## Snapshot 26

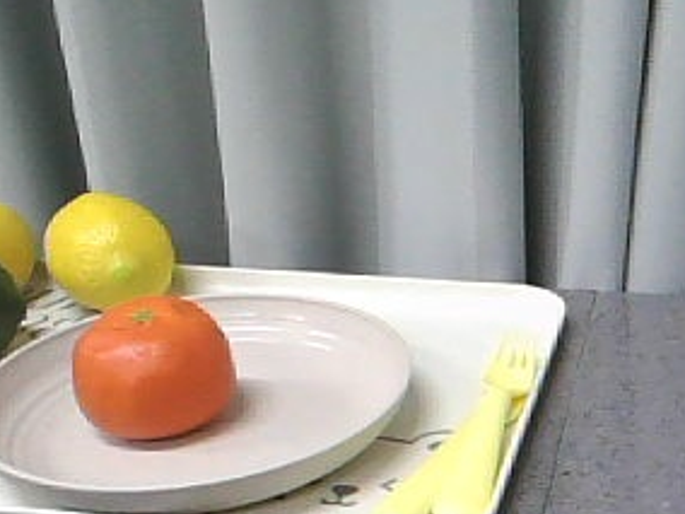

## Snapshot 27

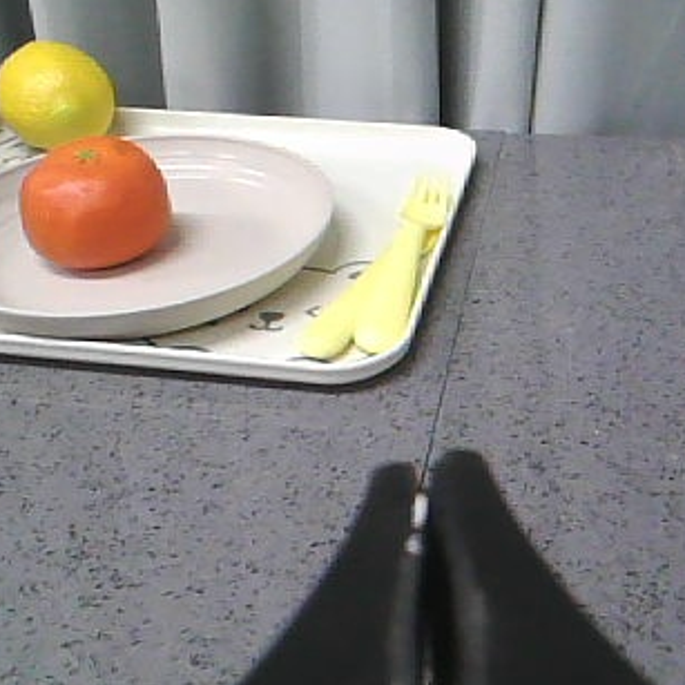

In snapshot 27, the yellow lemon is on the left.
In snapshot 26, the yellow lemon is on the left.
